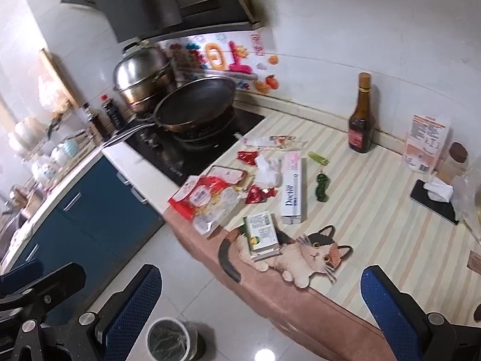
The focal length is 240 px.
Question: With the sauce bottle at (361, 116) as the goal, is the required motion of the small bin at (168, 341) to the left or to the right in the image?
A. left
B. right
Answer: B

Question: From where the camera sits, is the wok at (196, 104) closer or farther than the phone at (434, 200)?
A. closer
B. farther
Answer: B

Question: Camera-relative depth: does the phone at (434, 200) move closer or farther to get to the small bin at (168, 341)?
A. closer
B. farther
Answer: B

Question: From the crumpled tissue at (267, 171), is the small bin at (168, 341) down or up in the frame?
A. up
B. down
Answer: B

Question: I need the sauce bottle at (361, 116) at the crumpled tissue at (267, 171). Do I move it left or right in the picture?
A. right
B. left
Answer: B

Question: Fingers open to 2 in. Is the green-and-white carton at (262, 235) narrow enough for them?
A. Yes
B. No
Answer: B

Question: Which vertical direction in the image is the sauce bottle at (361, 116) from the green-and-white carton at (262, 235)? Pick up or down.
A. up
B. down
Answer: A

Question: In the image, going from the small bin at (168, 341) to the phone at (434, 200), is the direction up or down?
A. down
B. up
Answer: B

